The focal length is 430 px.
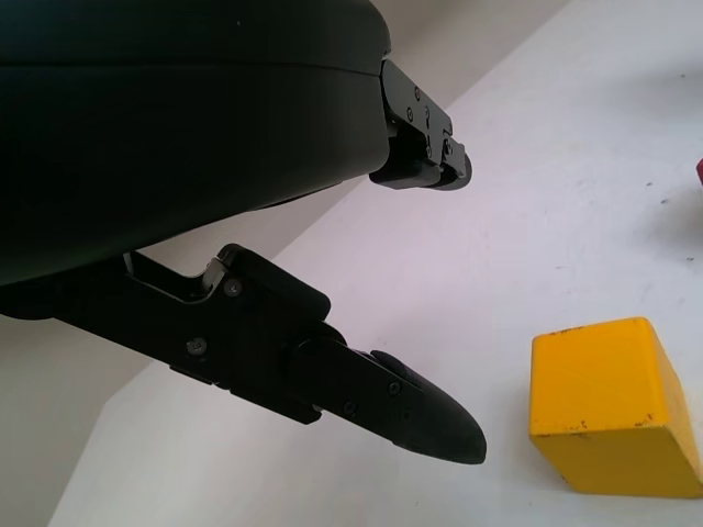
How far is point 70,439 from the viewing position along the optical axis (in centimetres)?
67.4

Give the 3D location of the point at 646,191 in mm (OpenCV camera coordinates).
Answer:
(188, -44, 273)

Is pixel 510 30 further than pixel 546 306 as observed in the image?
Yes

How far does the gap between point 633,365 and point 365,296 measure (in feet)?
0.831

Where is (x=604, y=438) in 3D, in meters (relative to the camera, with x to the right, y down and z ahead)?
(0.091, 0.064, 0.153)

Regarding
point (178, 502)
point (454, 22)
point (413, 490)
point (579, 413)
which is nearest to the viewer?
point (579, 413)

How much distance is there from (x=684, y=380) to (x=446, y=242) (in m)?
0.199

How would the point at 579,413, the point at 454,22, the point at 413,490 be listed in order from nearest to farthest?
1. the point at 579,413
2. the point at 413,490
3. the point at 454,22

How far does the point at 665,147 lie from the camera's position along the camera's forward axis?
0.287m

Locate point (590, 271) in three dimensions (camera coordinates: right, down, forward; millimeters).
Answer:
(146, 7, 261)

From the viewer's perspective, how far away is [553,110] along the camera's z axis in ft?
1.280

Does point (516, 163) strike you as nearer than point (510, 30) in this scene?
Yes

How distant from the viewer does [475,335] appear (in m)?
0.284

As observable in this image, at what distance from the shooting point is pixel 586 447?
161 mm

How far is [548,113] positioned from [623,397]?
1.027 feet

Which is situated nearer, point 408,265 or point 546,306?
point 546,306

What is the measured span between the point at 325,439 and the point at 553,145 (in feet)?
0.971

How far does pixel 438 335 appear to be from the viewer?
30.4 centimetres

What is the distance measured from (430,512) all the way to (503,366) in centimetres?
9.0

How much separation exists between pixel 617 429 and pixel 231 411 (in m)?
0.340

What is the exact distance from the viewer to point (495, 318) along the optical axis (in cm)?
28.2

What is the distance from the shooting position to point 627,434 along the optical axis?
0.483 feet

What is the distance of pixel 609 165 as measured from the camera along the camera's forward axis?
1.004 ft
